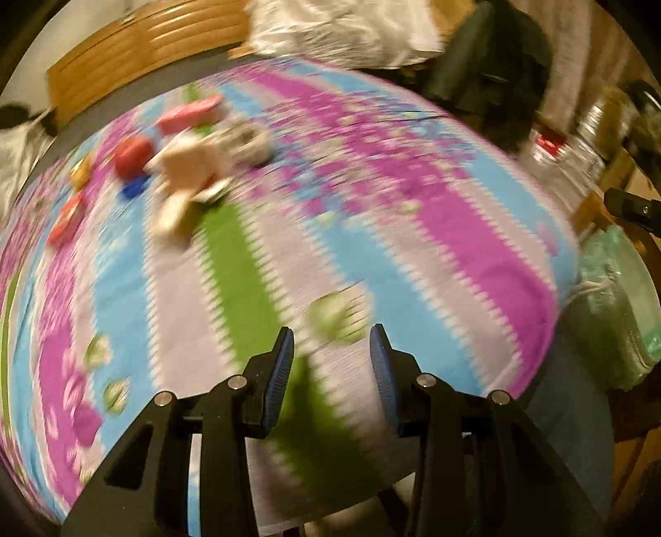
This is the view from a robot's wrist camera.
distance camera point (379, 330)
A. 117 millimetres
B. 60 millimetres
A
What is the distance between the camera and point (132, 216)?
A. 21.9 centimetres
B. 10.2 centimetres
A
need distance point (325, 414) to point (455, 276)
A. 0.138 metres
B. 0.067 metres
A
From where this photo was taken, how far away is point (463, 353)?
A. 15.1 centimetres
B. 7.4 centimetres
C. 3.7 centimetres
A
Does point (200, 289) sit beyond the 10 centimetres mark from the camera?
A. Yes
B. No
A
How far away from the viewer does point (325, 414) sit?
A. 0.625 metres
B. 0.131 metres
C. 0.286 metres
B
